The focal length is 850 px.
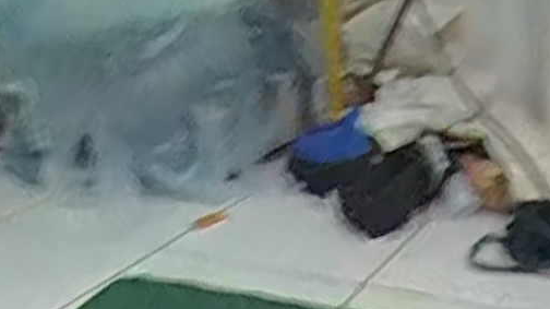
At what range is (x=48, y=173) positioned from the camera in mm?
1738

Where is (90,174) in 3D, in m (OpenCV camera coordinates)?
(-0.353, 0.037, 1.660)

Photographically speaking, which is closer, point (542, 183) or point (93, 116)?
point (542, 183)

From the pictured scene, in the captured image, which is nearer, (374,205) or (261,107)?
(374,205)

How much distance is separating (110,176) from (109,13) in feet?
1.082

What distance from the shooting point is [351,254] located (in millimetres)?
1518

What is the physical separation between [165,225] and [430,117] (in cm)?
56.1

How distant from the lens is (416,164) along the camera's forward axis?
59.39 inches

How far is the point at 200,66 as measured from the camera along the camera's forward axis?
161.9cm

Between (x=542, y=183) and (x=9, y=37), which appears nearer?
(x=542, y=183)

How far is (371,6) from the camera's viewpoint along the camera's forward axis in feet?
5.329

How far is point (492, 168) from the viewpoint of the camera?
1464 millimetres

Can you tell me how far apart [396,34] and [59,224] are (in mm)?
746

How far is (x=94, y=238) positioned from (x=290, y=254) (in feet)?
1.281

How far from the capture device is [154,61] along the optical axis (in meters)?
1.566

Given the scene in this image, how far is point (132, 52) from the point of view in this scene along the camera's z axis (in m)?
1.547

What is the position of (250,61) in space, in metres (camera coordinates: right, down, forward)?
(-0.050, -0.189, 1.725)

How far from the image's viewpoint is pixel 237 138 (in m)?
1.671

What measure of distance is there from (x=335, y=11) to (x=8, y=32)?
0.631m

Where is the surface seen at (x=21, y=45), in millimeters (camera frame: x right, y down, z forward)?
(-480, -208, 1641)

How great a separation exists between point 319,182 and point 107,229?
426 millimetres
